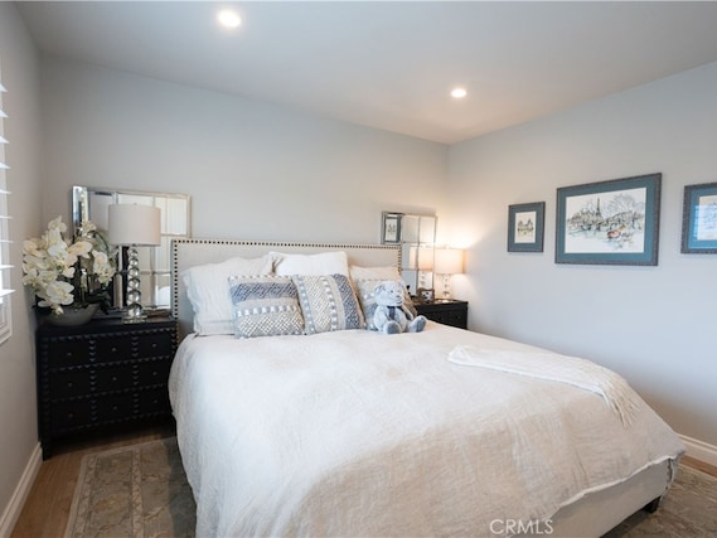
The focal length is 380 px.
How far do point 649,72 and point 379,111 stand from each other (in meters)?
1.95

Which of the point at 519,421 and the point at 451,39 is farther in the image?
the point at 451,39

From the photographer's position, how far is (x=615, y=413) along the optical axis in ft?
5.06

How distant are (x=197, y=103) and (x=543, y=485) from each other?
3.25 meters

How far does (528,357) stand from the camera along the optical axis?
1878mm

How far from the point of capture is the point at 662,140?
2581 mm

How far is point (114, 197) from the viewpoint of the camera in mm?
2761

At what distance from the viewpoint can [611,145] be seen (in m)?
2.85

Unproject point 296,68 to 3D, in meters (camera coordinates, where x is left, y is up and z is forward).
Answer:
(0.42, 1.36, 2.62)

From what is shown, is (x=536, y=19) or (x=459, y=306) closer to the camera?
(x=536, y=19)

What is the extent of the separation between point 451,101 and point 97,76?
2.58 meters

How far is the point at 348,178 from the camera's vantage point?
371cm

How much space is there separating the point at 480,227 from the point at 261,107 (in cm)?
237

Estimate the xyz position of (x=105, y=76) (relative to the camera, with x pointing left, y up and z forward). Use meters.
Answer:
(1.76, 1.34, 2.73)

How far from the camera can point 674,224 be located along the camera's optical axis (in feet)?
8.29

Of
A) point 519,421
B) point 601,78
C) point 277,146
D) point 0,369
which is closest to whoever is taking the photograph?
point 519,421

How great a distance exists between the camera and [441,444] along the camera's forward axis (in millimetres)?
1174

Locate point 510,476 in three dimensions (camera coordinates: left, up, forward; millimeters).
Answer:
(-490, -666, 1212)

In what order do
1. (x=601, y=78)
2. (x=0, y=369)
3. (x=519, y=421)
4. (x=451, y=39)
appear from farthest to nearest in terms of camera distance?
(x=601, y=78)
(x=451, y=39)
(x=0, y=369)
(x=519, y=421)

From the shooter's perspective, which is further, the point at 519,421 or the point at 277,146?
the point at 277,146

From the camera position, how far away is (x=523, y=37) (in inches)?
83.7

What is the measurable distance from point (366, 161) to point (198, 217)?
166 centimetres

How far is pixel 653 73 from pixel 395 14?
1.86 meters
